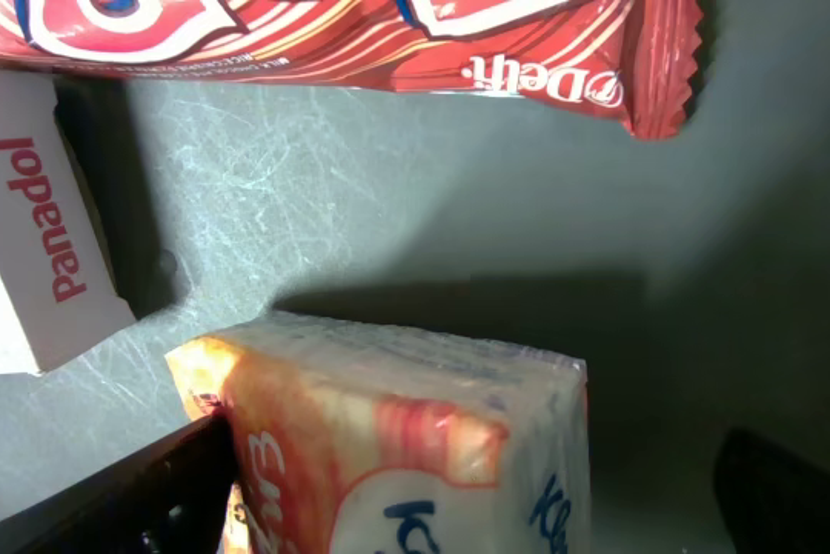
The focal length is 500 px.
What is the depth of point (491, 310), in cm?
10.4
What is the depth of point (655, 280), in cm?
10.1
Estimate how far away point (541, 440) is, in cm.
6.9
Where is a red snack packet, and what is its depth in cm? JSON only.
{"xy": [590, 56], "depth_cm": 7.4}
